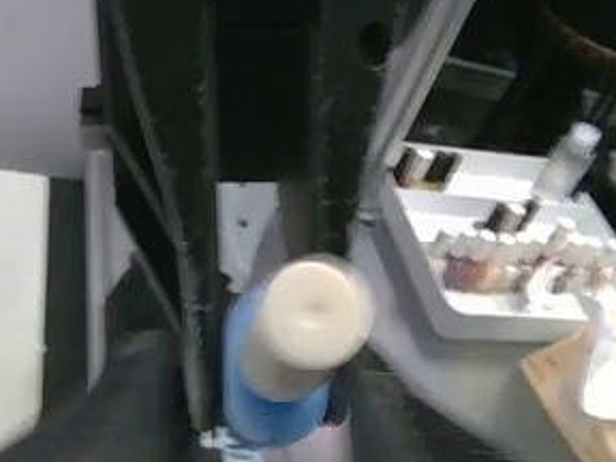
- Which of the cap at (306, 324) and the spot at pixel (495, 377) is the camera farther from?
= spot at pixel (495, 377)
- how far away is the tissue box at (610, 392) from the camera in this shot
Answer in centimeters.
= 70.4
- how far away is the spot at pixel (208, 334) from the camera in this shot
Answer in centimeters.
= 18.2
